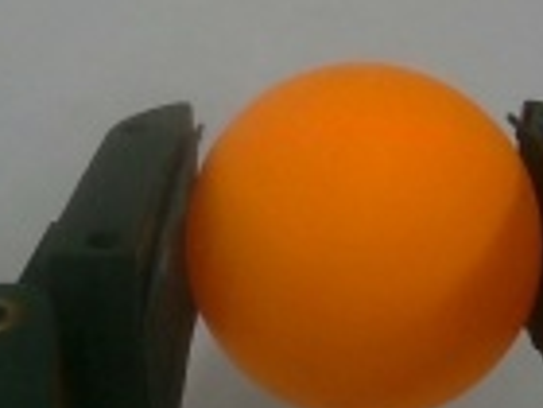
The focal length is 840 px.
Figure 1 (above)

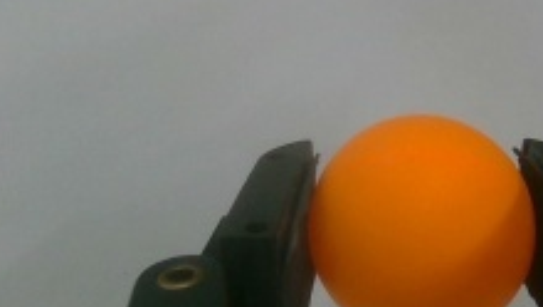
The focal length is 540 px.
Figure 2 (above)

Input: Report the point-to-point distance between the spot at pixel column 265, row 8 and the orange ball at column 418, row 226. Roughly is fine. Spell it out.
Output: Eighteen centimetres.
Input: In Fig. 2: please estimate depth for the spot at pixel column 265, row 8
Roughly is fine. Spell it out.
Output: Twenty-three centimetres.
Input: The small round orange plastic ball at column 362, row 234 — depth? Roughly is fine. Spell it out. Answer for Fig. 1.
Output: Seven centimetres.
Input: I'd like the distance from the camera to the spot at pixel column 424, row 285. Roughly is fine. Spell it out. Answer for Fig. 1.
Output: Seven centimetres.
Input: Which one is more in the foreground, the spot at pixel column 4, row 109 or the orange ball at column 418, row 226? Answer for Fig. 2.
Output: The orange ball at column 418, row 226.
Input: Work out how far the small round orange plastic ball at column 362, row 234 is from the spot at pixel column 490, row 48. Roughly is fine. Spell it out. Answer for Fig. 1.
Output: Fourteen centimetres.
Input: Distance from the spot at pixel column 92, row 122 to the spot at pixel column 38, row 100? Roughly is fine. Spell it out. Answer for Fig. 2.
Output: Two centimetres.
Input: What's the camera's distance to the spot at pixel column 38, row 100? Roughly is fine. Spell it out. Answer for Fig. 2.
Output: Twenty centimetres.
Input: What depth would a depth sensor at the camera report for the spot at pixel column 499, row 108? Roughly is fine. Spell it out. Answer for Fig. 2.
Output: Twenty-two centimetres.
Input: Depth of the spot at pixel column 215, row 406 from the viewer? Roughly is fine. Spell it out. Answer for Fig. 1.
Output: Fourteen centimetres.
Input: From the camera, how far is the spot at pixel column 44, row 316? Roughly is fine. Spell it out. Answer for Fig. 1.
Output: Seven centimetres.
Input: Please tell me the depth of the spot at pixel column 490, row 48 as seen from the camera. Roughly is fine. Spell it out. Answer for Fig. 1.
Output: Nineteen centimetres.
